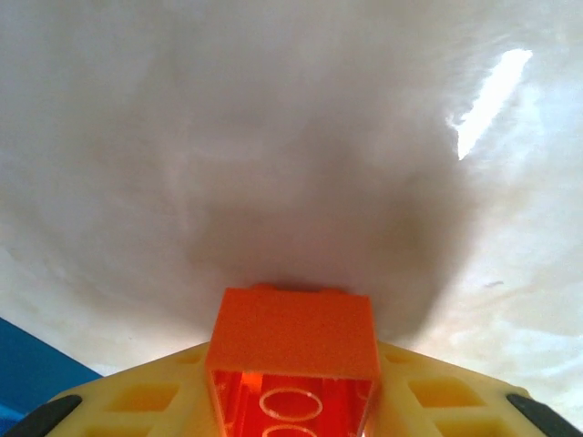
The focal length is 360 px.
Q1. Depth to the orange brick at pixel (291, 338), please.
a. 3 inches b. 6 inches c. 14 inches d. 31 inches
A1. a.

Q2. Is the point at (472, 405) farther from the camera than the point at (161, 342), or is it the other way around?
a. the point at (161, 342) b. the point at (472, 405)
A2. a.

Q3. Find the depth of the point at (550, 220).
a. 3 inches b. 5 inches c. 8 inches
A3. a.

